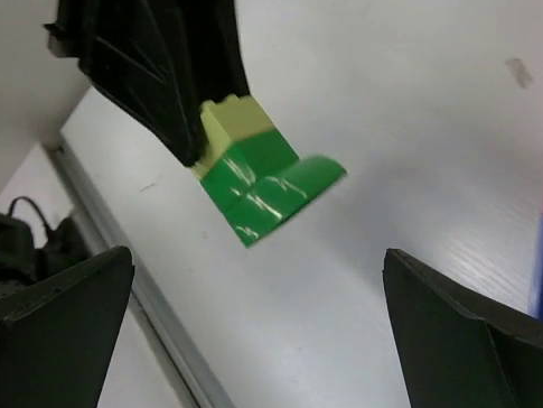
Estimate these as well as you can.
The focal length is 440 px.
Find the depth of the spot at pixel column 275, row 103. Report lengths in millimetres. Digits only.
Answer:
487
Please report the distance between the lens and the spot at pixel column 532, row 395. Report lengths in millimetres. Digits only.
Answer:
63
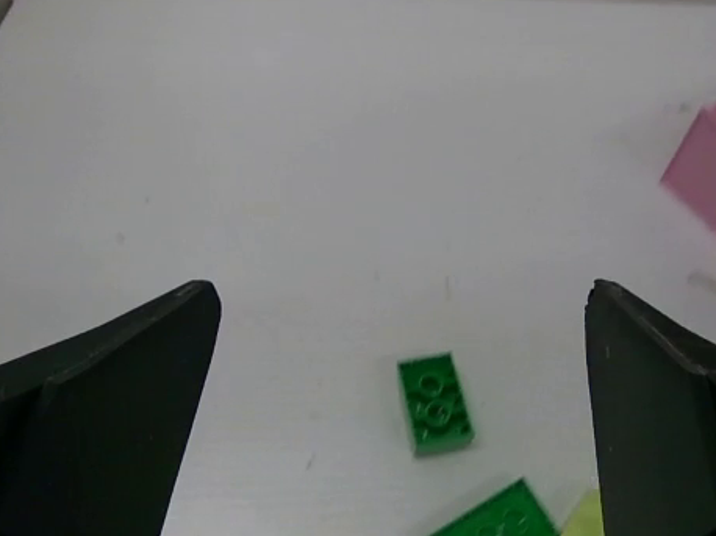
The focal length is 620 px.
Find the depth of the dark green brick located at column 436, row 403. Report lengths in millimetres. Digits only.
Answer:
321
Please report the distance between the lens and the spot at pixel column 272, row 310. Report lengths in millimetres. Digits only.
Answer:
369
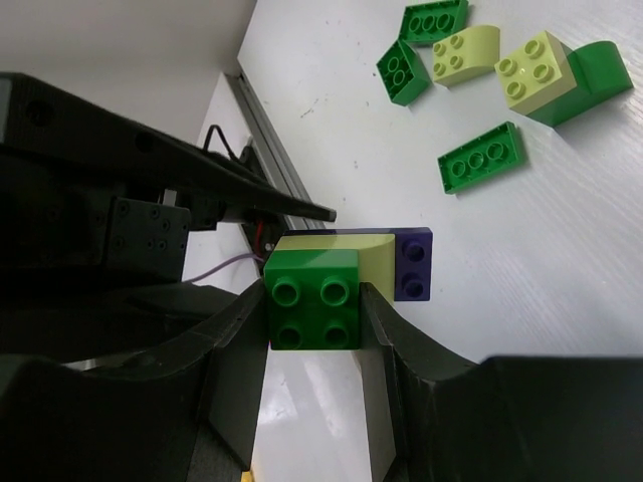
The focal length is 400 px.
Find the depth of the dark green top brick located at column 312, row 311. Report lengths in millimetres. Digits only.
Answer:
132
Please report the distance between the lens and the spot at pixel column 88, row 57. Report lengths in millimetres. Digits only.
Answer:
614
